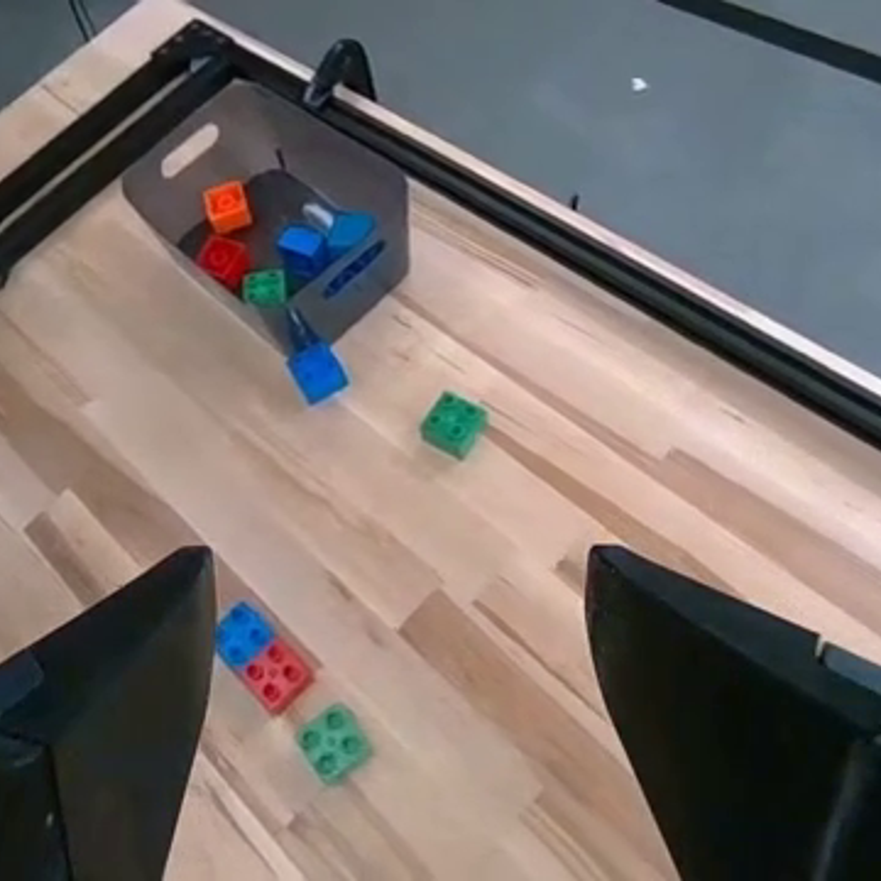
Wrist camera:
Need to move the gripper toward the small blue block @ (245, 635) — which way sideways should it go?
left
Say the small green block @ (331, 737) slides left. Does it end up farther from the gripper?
yep
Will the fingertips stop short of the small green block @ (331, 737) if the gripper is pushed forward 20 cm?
yep
